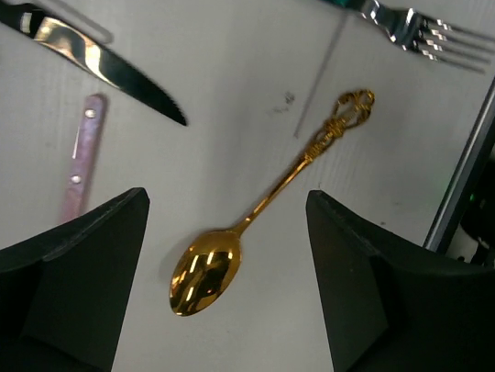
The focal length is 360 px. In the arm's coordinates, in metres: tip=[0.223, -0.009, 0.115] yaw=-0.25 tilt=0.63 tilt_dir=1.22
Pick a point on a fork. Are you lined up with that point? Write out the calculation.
Fork: at (421, 34)
Going straight down, the gripper lands at: (222, 144)
Offset right in the image ≈ 0.129 m
Offset up in the image ≈ 0.073 m
Image right, in the arm's axes = (cos(yaw), sin(yaw)) = (cos(-0.25), sin(-0.25)) = (0.969, -0.247)
Image up, in the arm's axes = (-sin(yaw), cos(yaw)) = (0.247, 0.969)
Move = offset right × image right + offset up × image up = 0.129 × (0.969, -0.247) + 0.073 × (0.247, 0.969) = (0.143, 0.039) m
New position = tip + move = (0.223, -0.009) + (0.143, 0.039) = (0.366, 0.030) m
Distance to move = √(0.143² + 0.039²) = 0.148 m
Lined up (within 0.02 m)? 0.148 ≥ 0.02, so no
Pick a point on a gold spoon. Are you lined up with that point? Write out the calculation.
Gold spoon: at (207, 268)
Going straight down, the gripper lands at: (222, 144)
Offset right in the image ≈ -0.012 m
Offset up in the image ≈ -0.086 m
Image right, in the arm's axes = (cos(yaw), sin(yaw)) = (cos(-0.25), sin(-0.25)) = (0.969, -0.247)
Image up, in the arm's axes = (-sin(yaw), cos(yaw)) = (0.247, 0.969)
Move = offset right × image right + offset up × image up = -0.012 × (0.969, -0.247) + (-0.086) × (0.247, 0.969) = (-0.033, -0.080) m
New position = tip + move = (0.223, -0.009) + (-0.033, -0.080) = (0.190, -0.089) m
Distance to move = √((-0.033)² + (-0.080)²) = 0.087 m
Lined up (within 0.02 m)? 0.087 ≥ 0.02, so no
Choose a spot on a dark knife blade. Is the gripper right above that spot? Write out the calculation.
Dark knife blade: at (27, 18)
Going straight down, the gripper lands at: (222, 144)
Offset right in the image ≈ -0.117 m
Offset up in the image ≈ 0.081 m
Image right, in the arm's axes = (cos(yaw), sin(yaw)) = (cos(-0.25), sin(-0.25)) = (0.969, -0.247)
Image up, in the arm's axes = (-sin(yaw), cos(yaw)) = (0.247, 0.969)
Move = offset right × image right + offset up × image up = -0.117 × (0.969, -0.247) + 0.081 × (0.247, 0.969) = (-0.093, 0.107) m
New position = tip + move = (0.223, -0.009) + (-0.093, 0.107) = (0.130, 0.098) m
Distance to move = √((-0.093)² + 0.107²) = 0.142 m
Lined up (within 0.02 m)? 0.142 ≥ 0.02, so no
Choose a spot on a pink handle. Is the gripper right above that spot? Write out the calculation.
Pink handle: at (94, 103)
Going straight down, the gripper lands at: (222, 144)
Offset right in the image ≈ -0.083 m
Offset up in the image ≈ 0.029 m
Image right, in the arm's axes = (cos(yaw), sin(yaw)) = (cos(-0.25), sin(-0.25)) = (0.969, -0.247)
Image up, in the arm's axes = (-sin(yaw), cos(yaw)) = (0.247, 0.969)
Move = offset right × image right + offset up × image up = -0.083 × (0.969, -0.247) + 0.029 × (0.247, 0.969) = (-0.073, 0.049) m
New position = tip + move = (0.223, -0.009) + (-0.073, 0.049) = (0.150, 0.040) m
Distance to move = √((-0.073)² + 0.049²) = 0.088 m
Lined up (within 0.02 m)? 0.088 ≥ 0.02, so no
